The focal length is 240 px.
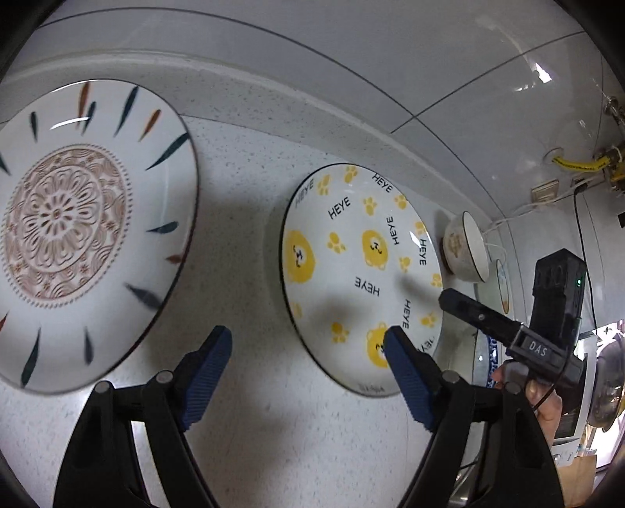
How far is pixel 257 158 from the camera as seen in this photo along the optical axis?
17.5 centimetres

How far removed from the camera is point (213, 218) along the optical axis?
5.65 inches

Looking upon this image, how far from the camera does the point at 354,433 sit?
0.164 metres

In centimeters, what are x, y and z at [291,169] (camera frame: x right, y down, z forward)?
(-1.5, -7.9, 19.2)

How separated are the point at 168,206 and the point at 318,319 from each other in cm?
12.6

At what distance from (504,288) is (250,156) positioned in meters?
0.563

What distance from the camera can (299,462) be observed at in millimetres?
131

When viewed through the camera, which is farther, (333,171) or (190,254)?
(333,171)

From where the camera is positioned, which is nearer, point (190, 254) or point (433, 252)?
point (190, 254)

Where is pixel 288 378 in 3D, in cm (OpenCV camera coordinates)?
(-1.4, 7.7, 14.7)

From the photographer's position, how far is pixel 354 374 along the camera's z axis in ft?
0.552

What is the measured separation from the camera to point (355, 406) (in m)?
0.171

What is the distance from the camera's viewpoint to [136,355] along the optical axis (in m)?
0.098

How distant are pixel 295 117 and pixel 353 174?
2.95 inches

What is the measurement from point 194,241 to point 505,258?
759 mm

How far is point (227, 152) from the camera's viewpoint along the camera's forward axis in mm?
160

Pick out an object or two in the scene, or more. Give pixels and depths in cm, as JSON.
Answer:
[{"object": "white bowl", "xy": [466, 250], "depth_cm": 27.7}]

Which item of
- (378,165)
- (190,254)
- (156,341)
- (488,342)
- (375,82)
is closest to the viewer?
(156,341)
